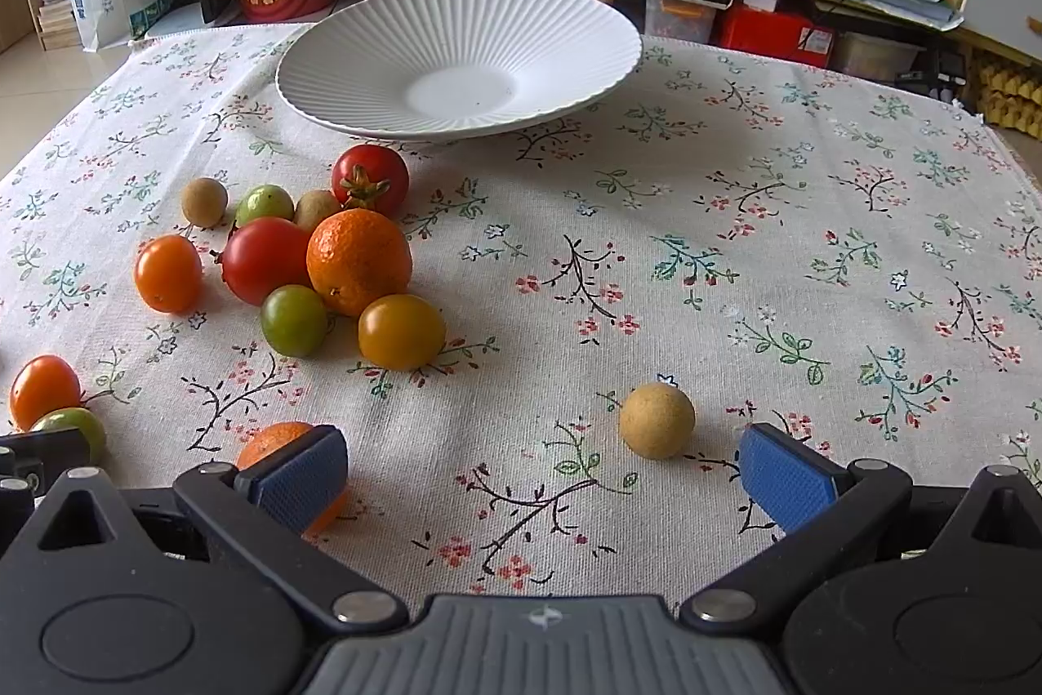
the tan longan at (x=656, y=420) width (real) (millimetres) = 26
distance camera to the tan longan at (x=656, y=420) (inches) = 7.5
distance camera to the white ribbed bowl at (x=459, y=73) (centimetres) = 36.7
